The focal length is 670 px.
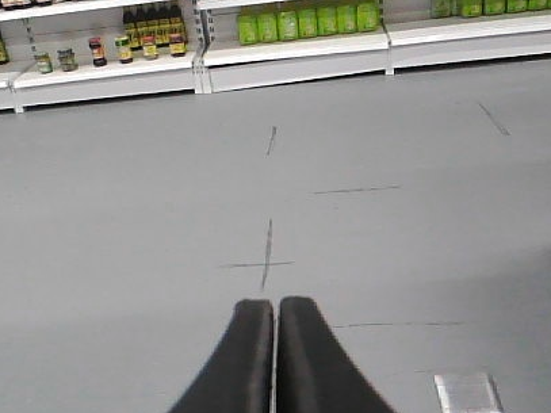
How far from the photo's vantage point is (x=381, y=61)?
3.218 metres

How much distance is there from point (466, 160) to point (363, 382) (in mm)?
2327

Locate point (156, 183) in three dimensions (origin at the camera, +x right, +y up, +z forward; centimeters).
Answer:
(-43.5, 8.4, 243.5)

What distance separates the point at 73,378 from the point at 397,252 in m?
0.892

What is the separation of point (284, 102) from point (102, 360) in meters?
1.743

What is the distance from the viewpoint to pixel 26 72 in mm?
3463

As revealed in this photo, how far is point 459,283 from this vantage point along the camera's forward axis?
1706 mm

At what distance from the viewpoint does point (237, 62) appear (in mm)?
3236

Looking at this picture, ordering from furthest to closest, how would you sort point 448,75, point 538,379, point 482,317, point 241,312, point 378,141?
point 448,75, point 378,141, point 482,317, point 538,379, point 241,312

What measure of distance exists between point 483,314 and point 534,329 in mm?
114

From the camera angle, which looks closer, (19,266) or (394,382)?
(394,382)

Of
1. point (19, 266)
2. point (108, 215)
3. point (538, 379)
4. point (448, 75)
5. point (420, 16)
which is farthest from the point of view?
point (420, 16)

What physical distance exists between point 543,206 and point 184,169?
4.113 ft

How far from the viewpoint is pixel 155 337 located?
1.648 m

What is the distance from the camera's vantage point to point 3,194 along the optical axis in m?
2.501

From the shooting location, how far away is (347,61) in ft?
10.564

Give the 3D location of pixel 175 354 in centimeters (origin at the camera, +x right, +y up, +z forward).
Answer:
(-23.5, -34.5, 158.4)

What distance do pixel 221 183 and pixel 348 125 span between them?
25.58 inches

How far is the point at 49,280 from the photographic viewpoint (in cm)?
193.1

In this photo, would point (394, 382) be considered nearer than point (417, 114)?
Yes

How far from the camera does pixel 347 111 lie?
2.862 meters

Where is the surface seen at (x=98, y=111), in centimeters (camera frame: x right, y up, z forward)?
(-85.6, 45.7, 321.9)

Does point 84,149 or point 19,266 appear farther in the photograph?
point 84,149
